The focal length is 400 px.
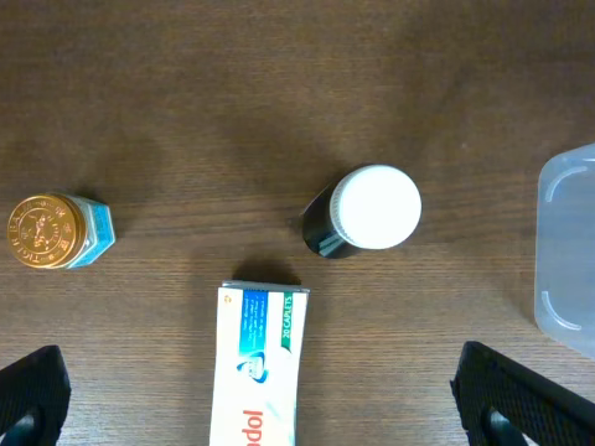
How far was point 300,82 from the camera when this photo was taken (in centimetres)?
25.4

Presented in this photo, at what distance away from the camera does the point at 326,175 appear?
0.834 feet

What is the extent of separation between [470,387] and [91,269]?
0.232m

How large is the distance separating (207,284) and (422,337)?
0.138m

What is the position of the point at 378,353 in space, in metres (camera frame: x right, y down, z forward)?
(0.050, 0.081, 0.255)

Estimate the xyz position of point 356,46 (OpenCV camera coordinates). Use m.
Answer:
(0.036, -0.111, 0.255)

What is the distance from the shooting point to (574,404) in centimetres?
6.8

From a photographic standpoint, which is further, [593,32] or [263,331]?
[593,32]

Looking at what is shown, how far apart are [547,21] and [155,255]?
0.932ft

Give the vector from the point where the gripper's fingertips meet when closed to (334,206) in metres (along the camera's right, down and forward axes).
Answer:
(0.021, -0.040, 0.048)

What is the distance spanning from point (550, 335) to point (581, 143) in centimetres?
11.9

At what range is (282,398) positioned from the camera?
0.220 metres

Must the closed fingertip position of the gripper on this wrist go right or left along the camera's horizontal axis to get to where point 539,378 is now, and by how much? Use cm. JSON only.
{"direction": "right", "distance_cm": 5.3}

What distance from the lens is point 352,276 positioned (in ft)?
0.834

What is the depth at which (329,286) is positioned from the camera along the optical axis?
254 mm

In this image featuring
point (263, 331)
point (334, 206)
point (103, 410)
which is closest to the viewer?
point (334, 206)

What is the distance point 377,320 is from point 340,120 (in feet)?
0.415

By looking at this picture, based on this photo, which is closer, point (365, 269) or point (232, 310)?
point (232, 310)

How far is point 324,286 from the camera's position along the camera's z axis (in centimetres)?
25.4

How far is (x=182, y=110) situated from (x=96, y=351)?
0.164 meters

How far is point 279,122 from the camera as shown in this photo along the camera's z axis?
0.253 m

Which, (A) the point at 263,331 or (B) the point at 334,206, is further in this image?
(A) the point at 263,331

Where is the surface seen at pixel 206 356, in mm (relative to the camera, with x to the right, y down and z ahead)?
(-58, 84, 251)

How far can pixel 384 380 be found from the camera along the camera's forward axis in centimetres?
25.5

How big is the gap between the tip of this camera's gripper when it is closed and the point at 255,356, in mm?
131

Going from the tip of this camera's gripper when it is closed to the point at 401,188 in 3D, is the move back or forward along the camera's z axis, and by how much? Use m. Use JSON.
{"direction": "forward", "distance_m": 0.046}

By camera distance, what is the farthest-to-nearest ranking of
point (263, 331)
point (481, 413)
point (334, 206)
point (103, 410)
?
point (103, 410), point (263, 331), point (334, 206), point (481, 413)
